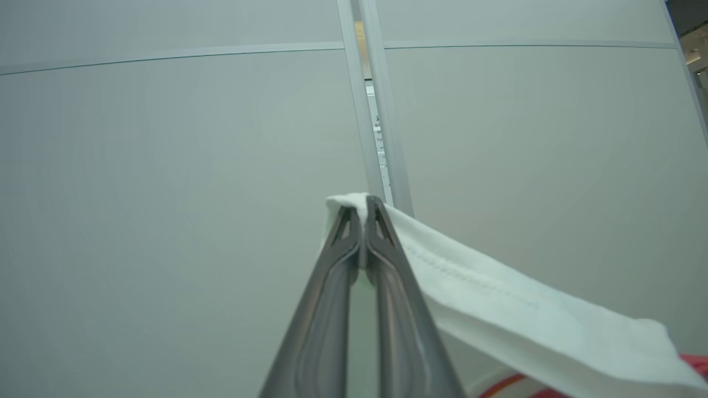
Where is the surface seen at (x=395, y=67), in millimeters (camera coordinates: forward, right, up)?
(583, 91, 267)

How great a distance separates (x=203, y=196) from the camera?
48.8 centimetres

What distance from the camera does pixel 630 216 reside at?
63.0 centimetres

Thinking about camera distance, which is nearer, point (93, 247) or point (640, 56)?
point (93, 247)

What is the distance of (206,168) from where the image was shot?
49.5 cm

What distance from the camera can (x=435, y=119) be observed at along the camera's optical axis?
58.2cm

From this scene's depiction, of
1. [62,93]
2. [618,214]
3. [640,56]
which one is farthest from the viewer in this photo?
[640,56]

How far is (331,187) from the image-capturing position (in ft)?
1.728

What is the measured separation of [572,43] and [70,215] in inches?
46.06

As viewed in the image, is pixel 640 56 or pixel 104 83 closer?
pixel 104 83

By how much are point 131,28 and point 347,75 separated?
1.393 ft

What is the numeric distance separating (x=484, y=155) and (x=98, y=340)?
31.98 inches

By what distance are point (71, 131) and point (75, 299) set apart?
0.301 m

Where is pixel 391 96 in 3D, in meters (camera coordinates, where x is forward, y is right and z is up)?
(0.571, 0.081, 0.198)

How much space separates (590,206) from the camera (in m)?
0.616

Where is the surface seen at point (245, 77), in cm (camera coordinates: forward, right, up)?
(52.5, -21.2, 22.1)

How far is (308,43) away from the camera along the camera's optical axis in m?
0.551

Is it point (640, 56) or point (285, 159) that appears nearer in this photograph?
point (285, 159)

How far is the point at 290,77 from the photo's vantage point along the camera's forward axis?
539mm

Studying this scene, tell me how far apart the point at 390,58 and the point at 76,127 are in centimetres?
62.3

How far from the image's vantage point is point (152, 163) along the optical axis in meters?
0.481

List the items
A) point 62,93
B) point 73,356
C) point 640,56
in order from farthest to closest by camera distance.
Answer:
1. point 640,56
2. point 62,93
3. point 73,356

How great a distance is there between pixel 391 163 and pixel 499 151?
254 millimetres
